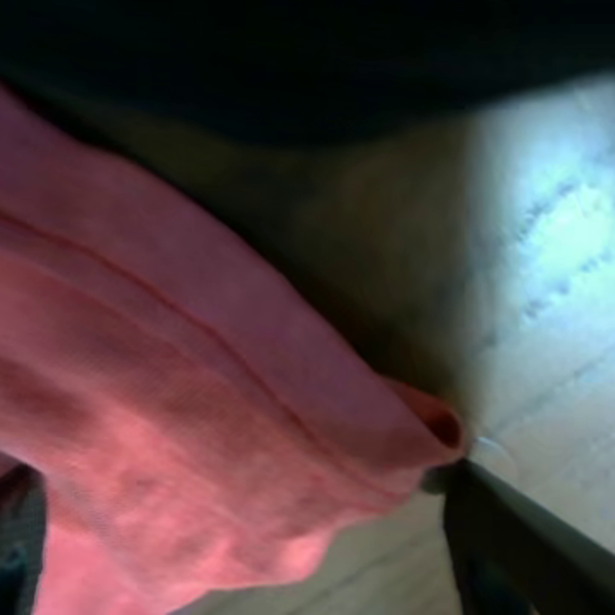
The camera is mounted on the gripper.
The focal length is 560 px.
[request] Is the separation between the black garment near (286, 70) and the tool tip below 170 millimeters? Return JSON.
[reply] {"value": true}
